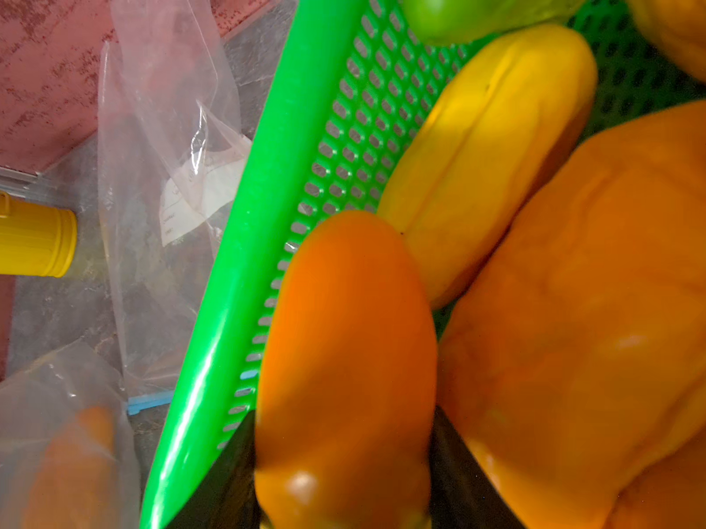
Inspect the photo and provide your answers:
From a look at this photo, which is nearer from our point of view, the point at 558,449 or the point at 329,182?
the point at 558,449

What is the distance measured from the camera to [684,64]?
3.85 inches

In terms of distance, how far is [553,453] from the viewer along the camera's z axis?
0.08m

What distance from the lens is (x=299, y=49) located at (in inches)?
3.79

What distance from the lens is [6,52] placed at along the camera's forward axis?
11.89 inches

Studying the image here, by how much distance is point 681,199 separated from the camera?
75 mm

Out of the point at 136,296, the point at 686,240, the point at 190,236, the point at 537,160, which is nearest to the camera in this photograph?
the point at 686,240

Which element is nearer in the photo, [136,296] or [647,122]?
[647,122]

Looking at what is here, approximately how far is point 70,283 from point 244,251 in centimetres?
45.7

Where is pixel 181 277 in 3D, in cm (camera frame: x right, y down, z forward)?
(-16.3, 1.1, 27.7)

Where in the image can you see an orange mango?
(346, 329)

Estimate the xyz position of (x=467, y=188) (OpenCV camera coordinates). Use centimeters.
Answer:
(4.1, -2.5, 10.8)

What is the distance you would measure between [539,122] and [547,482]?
101 millimetres

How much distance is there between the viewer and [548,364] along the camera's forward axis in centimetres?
8.6

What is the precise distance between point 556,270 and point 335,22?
100mm

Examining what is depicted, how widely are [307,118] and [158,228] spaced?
278mm

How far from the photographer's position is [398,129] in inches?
4.91

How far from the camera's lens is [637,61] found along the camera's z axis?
122 millimetres
